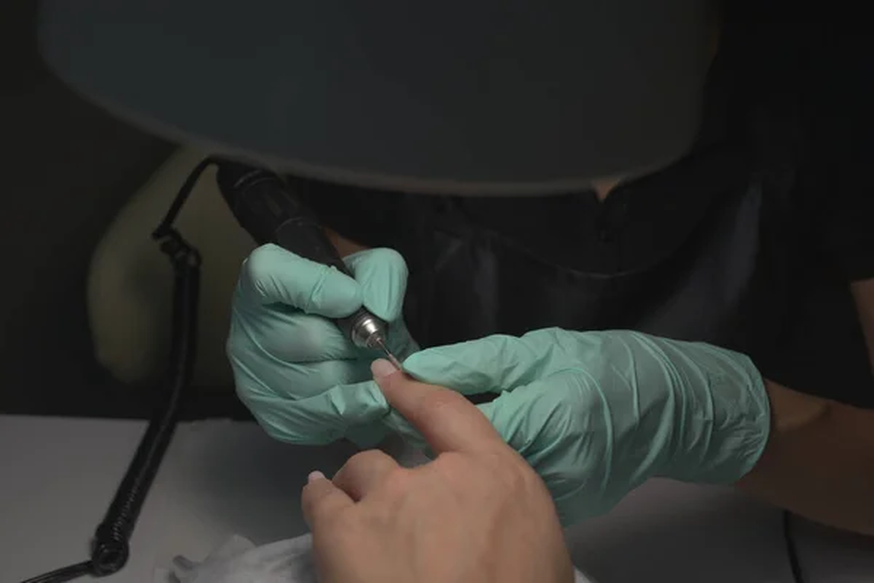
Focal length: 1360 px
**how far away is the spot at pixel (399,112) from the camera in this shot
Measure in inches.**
21 in

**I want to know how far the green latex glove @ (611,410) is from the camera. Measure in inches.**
28 in

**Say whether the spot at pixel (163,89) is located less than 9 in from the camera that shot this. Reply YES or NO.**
NO

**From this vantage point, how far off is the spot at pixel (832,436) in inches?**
32 in

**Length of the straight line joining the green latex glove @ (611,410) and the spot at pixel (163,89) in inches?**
11 in

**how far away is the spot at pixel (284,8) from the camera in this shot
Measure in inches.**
20 in

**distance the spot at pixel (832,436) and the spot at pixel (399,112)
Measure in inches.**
16 in

